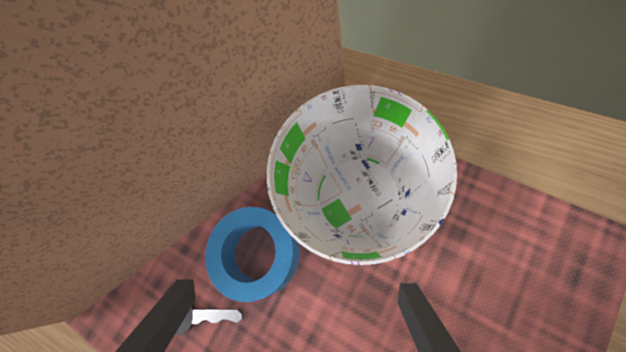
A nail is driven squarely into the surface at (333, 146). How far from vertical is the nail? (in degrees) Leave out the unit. 76
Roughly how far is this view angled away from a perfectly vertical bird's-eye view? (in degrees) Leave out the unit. 18
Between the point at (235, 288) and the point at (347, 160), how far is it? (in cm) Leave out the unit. 10
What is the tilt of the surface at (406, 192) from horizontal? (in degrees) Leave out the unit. 75
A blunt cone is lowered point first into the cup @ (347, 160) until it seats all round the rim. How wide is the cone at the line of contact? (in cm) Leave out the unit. 7
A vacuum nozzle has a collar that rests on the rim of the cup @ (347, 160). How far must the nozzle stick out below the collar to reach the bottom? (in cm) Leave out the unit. 6
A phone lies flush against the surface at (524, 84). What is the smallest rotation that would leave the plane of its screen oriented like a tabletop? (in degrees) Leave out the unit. 90
